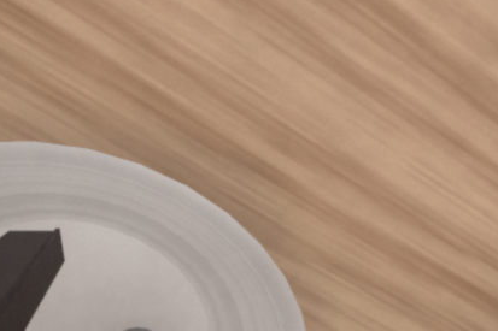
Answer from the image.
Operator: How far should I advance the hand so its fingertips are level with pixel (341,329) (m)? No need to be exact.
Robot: 0.12
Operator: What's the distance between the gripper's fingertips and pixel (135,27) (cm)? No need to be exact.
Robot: 13
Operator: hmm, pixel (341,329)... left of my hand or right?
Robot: right
